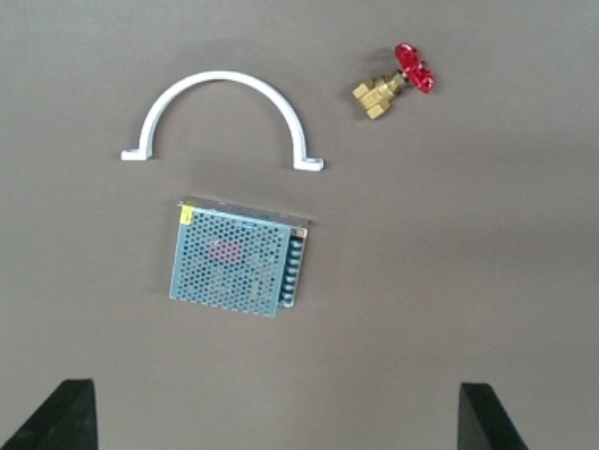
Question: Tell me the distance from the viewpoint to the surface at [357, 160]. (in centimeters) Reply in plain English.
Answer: 61.9cm from the camera.

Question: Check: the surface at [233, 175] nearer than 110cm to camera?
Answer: Yes

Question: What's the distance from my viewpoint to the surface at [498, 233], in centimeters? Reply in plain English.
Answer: It's about 63.0cm away.

